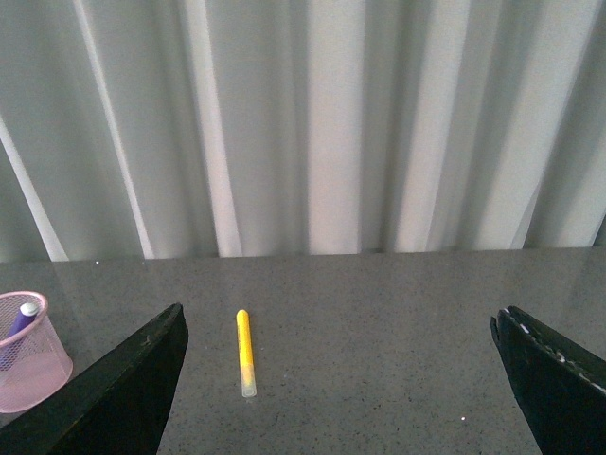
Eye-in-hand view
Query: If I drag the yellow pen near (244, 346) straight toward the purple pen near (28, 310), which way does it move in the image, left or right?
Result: left
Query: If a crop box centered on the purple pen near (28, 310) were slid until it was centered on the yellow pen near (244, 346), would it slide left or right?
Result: right
